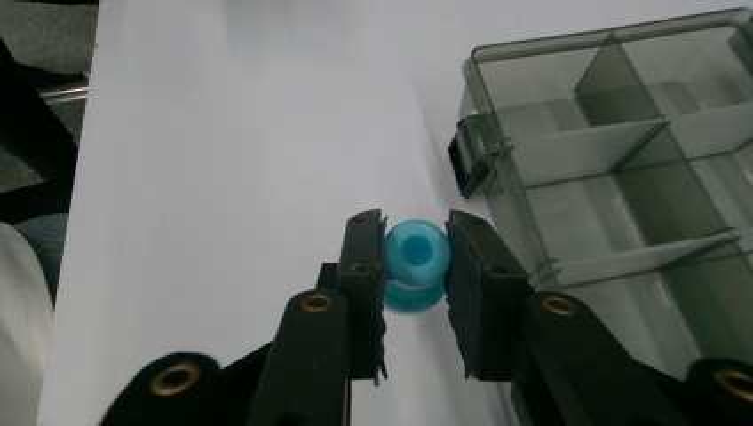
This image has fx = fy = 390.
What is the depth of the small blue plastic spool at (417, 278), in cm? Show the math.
Physical size ≈ 2.4 cm
Edge pixels: (417, 219), (417, 313)
Apparent size = 313 - 219 = 94 px
Depth = focal length * physical size / apparent size = 390 * 2.4 / 94 = 10.0 cm
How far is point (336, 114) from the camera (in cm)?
20.3
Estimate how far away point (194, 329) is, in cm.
16.0
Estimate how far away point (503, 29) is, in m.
0.23
